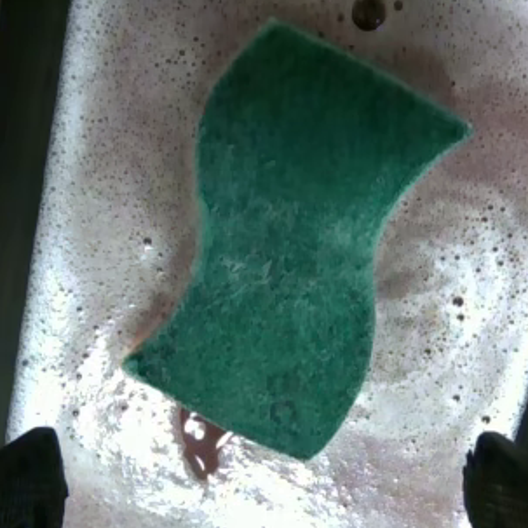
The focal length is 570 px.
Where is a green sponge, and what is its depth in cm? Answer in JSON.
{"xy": [297, 279], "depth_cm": 16.5}
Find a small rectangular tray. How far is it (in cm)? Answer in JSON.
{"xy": [35, 209], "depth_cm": 18.3}
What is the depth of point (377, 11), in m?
0.174
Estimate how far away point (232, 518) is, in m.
0.204
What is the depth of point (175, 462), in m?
0.200
